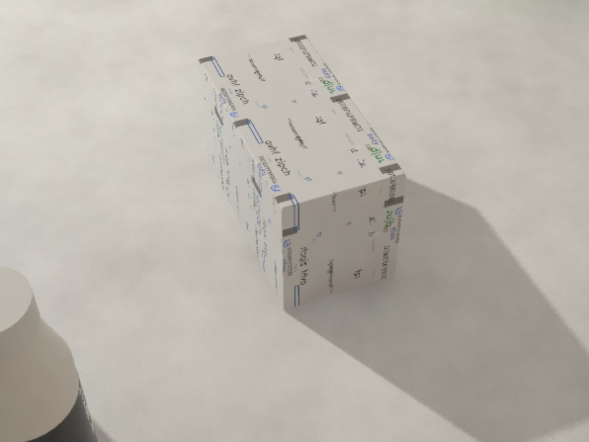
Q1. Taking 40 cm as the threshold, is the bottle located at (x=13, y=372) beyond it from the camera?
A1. No

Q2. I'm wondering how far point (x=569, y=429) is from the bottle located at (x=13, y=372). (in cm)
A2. 24.4 cm

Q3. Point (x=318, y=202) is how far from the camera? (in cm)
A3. 40.9 cm

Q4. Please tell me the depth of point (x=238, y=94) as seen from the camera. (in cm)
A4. 46.2 cm

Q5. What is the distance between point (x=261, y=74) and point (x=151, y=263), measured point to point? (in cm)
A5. 11.4 cm

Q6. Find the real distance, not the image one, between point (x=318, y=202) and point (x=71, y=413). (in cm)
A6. 14.6 cm

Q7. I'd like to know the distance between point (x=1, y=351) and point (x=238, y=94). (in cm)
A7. 21.3 cm

